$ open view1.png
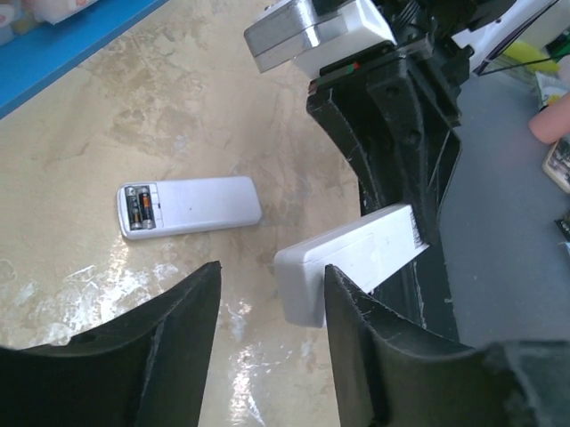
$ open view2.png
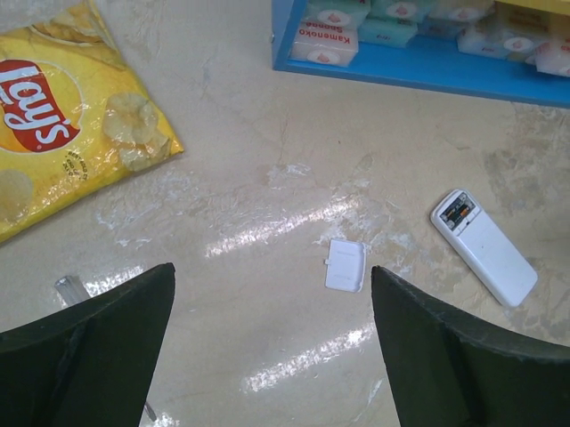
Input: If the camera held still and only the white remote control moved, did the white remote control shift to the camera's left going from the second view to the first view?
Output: yes
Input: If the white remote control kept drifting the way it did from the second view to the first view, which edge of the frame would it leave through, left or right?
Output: left
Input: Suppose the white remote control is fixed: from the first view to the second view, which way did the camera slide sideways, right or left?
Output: left
